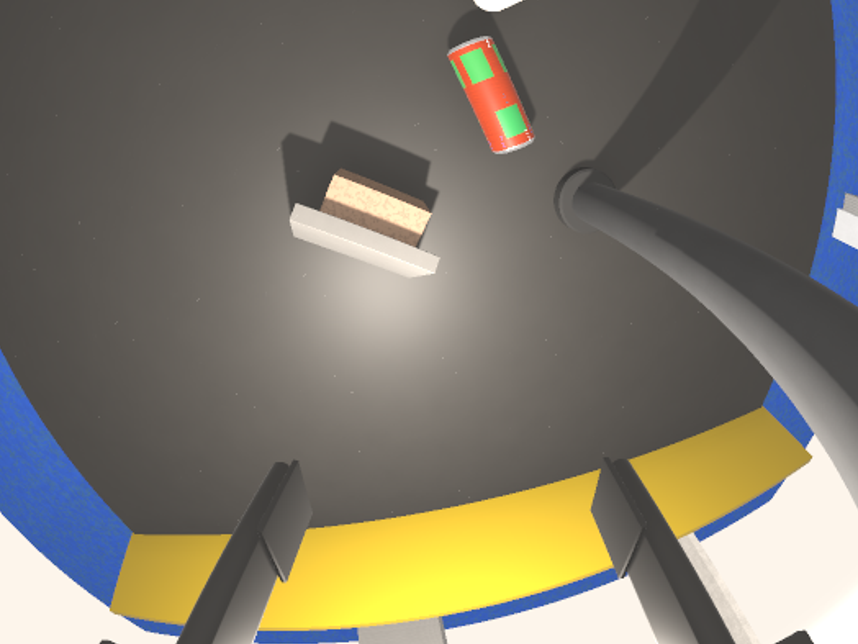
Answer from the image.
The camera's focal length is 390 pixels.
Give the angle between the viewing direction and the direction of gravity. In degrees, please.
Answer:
29°.
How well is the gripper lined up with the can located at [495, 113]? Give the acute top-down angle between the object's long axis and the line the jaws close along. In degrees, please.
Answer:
65°.
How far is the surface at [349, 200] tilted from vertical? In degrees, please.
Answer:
90°.
